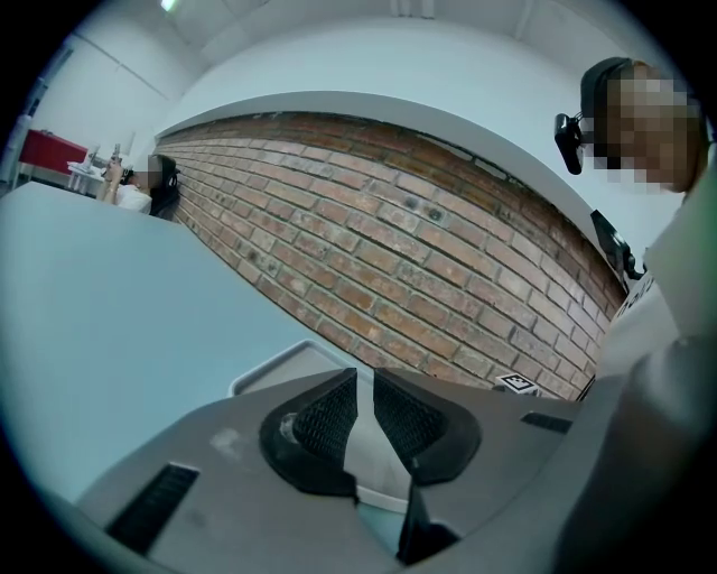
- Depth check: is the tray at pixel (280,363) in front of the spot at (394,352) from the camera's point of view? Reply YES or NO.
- YES
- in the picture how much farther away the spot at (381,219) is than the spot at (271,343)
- approximately 0.13 m
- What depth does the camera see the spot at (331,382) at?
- approximately 0.09 m
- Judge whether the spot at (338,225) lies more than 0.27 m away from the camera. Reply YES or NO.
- YES
